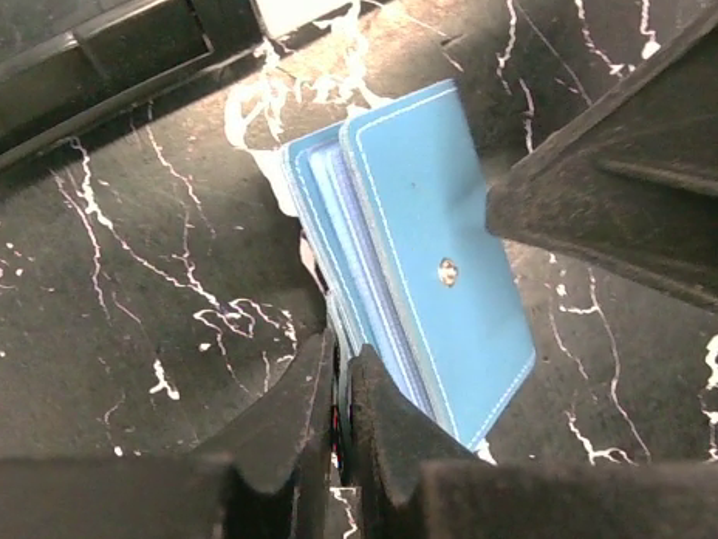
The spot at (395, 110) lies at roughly 16.7 cm from the camera.
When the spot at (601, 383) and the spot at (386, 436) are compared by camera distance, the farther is the spot at (601, 383).
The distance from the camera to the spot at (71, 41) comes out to 15.0 cm.
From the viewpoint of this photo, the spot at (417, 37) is 20.8 cm away.
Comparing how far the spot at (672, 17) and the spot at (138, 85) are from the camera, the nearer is the spot at (138, 85).
